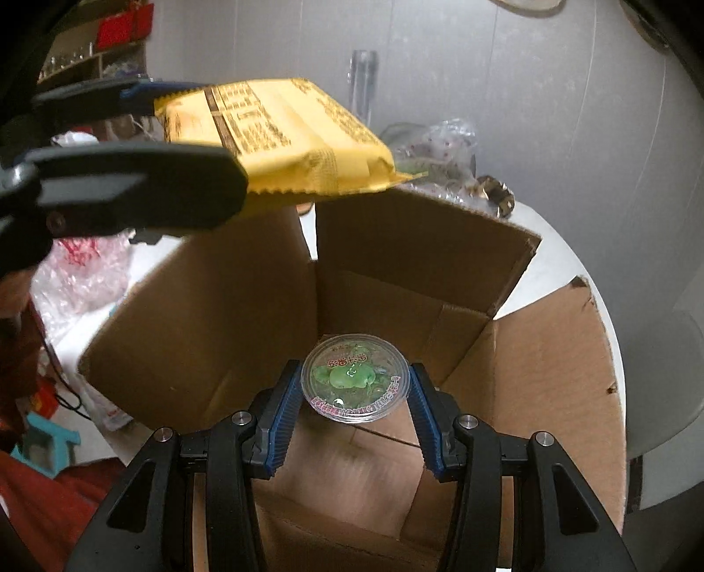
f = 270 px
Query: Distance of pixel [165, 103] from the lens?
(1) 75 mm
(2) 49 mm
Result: 1
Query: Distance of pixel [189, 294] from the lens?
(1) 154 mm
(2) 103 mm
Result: 2
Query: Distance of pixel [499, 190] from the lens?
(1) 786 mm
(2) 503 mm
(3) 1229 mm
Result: 2
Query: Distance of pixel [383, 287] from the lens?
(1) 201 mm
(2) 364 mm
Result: 1
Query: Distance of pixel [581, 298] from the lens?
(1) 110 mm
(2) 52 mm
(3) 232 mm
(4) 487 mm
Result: 1
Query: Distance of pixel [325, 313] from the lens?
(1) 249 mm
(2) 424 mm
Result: 1
